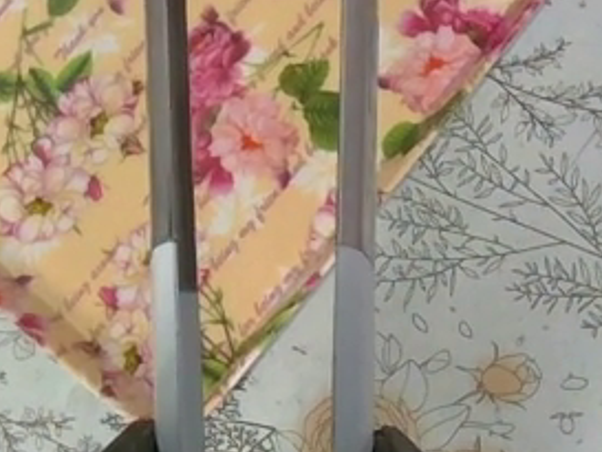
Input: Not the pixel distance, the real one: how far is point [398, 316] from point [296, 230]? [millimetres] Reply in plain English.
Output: It comes to 47 millimeters.
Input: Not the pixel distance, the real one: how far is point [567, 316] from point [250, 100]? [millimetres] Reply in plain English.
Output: It comes to 135 millimeters.
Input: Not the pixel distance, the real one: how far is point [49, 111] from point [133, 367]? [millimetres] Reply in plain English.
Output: It comes to 104 millimeters.
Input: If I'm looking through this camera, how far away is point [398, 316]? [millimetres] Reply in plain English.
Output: I'd estimate 329 millimeters.
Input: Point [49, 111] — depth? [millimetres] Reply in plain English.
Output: Around 365 millimeters.
